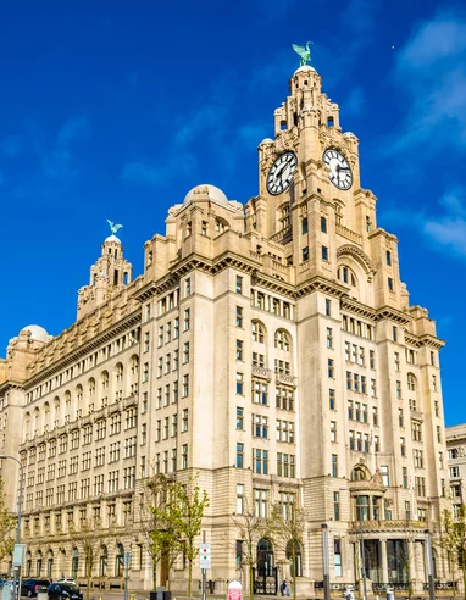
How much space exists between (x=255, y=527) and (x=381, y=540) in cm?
1746

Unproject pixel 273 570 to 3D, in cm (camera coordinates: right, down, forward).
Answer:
(407, 2705, 7694)

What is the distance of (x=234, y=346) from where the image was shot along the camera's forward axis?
7972cm

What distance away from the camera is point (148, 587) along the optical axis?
79976 millimetres

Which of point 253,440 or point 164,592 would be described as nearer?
point 164,592

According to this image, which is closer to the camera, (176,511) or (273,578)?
(176,511)

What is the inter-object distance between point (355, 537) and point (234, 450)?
16178mm

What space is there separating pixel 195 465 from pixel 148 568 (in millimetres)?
14187

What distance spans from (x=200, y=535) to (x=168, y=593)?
25.6 m

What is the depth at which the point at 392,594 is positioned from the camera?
62708mm

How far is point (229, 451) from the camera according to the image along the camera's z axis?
2972 inches

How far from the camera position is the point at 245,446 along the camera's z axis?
7750 cm

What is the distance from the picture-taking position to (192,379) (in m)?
78.5

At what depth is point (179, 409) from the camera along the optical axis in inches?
3131

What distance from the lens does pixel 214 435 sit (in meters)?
77.7

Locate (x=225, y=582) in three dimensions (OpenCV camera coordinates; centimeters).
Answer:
(-74, 2604, 7083)

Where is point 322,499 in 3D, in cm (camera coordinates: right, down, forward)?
(923, 2060, 7918)

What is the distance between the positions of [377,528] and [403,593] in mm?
6494

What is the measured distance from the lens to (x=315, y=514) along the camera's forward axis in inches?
3141

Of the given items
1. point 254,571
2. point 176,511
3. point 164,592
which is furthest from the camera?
point 254,571

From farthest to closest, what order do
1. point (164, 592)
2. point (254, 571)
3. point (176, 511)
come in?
point (254, 571), point (176, 511), point (164, 592)

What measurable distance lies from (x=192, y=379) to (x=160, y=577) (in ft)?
69.1

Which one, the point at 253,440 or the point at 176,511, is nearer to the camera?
the point at 176,511
